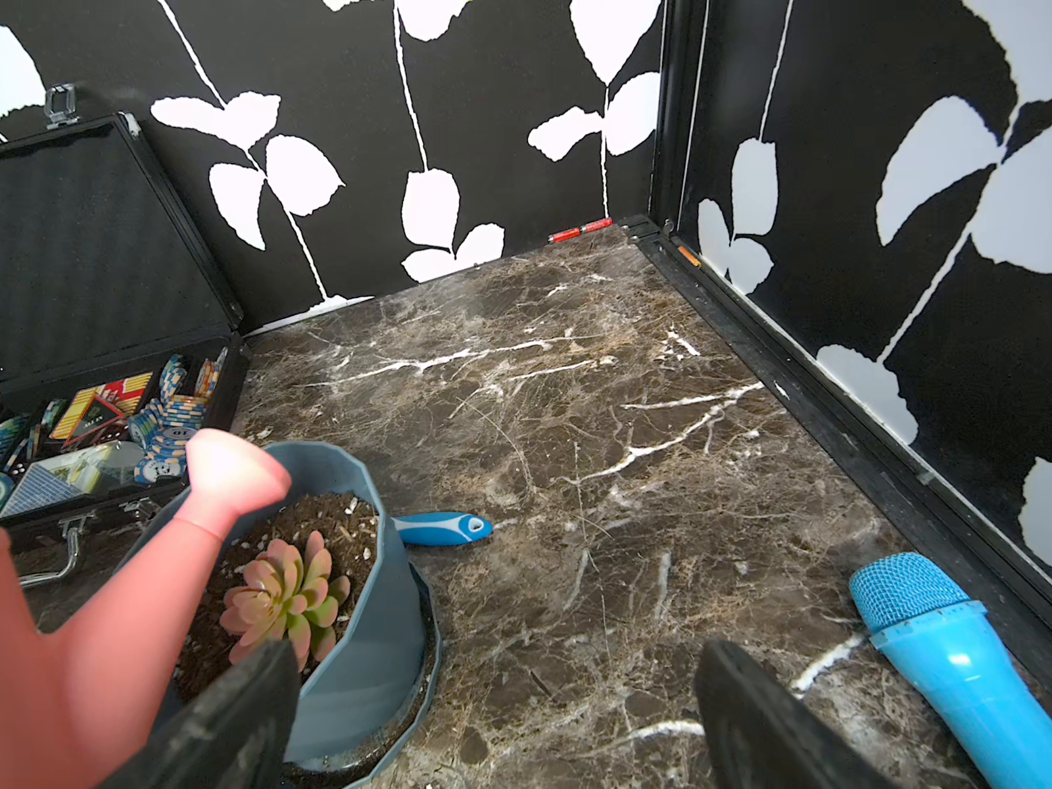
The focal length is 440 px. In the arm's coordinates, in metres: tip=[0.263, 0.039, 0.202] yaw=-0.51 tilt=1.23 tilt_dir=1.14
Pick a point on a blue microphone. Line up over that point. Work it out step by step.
Blue microphone: pixel (937, 639)
Spot straight below the gripper: (568, 775)
Offset right in the image ≈ 0.180 m
Offset up in the image ≈ 0.042 m
Image right, in the arm's axes = (cos(yaw), sin(yaw)) = (cos(-0.51), sin(-0.51)) = (0.873, -0.488)
Image up, in the arm's axes = (-sin(yaw), cos(yaw)) = (0.488, 0.873)
Move = offset right * image right + offset up * image up = 0.180 * (0.873, -0.488) + 0.042 * (0.488, 0.873) = (0.178, -0.051) m
Goal = tip + move = (0.263, 0.039) + (0.178, -0.051) = (0.441, -0.012) m
Distance to move = sqrt(0.178^2 + (-0.051)^2) = 0.185 m
Lined up before moving (within 0.02 m)? 0.185 >= 0.02, so no
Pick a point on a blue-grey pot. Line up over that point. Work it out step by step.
Blue-grey pot: pixel (367, 678)
Spot straight below the gripper: (568, 775)
Offset right in the image ≈ -0.079 m
Offset up in the image ≈ 0.025 m
Image right, in the arm's axes = (cos(yaw), sin(yaw)) = (cos(-0.51), sin(-0.51)) = (0.873, -0.488)
Image up, in the arm's axes = (-sin(yaw), cos(yaw)) = (0.488, 0.873)
Move = offset right * image right + offset up * image up = -0.079 * (0.873, -0.488) + 0.025 * (0.488, 0.873) = (-0.057, 0.060) m
Goal = tip + move = (0.263, 0.039) + (-0.057, 0.060) = (0.206, 0.099) m
Distance to move = sqrt((-0.057)^2 + 0.060^2) = 0.083 m
Lined up before moving (within 0.02 m)? 0.083 >= 0.02, so no
